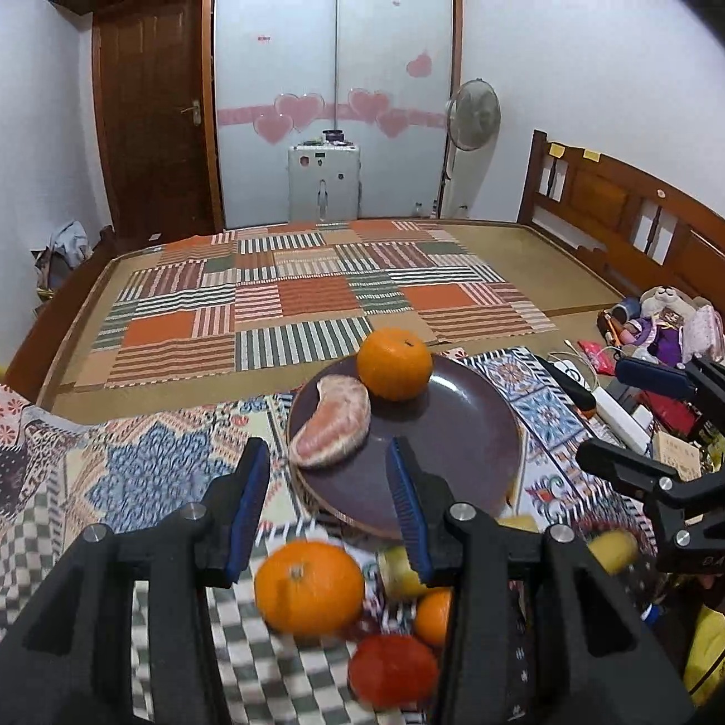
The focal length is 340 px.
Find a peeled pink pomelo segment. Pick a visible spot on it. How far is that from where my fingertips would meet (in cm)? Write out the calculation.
Where the fingertips would meet: at (329, 449), depth ≈ 13.1 cm
Peeled pink pomelo segment: at (336, 426), depth ≈ 25.6 cm
Forward = object depth - fingertip depth = 25.6 - 13.1 = 12.5 cm
Right of the fingertips ≈ 0.5 cm
Down from the fingertips ≈ 1.6 cm
Straight-line distance = √(forward² + right² + down²) = √(12.5² + 0.5² + 1.6²) = 12.6 cm
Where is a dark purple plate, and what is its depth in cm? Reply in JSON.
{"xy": [460, 429], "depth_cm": 28.1}
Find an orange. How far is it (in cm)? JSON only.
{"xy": [308, 585], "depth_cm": 15.2}
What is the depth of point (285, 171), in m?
1.798
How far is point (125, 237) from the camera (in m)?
2.256
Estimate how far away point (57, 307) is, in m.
0.666
